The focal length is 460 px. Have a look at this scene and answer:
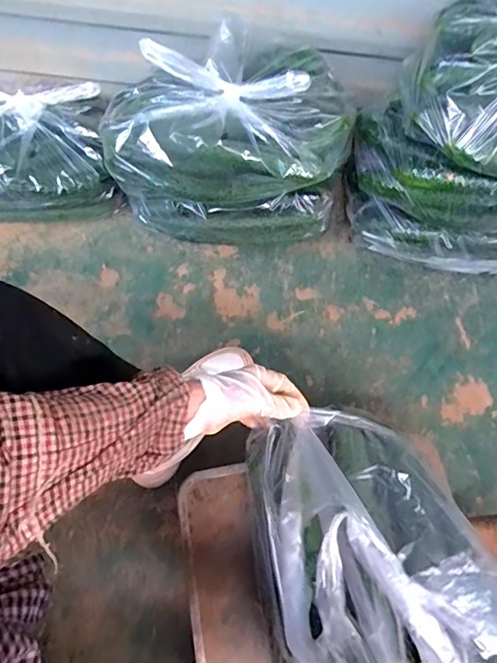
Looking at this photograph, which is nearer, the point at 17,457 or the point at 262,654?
the point at 17,457

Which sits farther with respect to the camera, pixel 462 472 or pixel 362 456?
pixel 462 472

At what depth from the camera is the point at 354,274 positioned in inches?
33.88

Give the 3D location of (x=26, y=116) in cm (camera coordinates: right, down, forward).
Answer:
(-41.4, -40.1, 85.5)

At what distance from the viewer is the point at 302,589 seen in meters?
0.418

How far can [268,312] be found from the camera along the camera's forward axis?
2.707 ft

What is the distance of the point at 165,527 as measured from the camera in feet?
2.227

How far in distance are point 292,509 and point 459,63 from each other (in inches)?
22.19

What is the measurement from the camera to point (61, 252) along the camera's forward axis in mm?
882

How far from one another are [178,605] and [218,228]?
1.931 feet

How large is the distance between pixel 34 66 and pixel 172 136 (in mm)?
575

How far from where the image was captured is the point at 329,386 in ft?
2.511

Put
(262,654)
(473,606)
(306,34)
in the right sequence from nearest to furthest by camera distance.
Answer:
(473,606), (262,654), (306,34)

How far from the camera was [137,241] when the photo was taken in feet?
2.914

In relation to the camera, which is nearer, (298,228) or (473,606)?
(473,606)

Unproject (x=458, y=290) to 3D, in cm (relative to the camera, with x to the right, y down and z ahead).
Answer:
(39.2, -7.7, 85.4)

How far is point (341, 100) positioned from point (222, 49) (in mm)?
200

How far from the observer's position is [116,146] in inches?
28.01

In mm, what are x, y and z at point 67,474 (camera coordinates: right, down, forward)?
(-134, 105, 338)

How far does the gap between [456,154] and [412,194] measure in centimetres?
11.7

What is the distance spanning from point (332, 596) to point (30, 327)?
34.7cm

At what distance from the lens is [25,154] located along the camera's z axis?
81.1 cm

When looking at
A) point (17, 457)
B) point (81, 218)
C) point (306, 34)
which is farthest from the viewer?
point (81, 218)
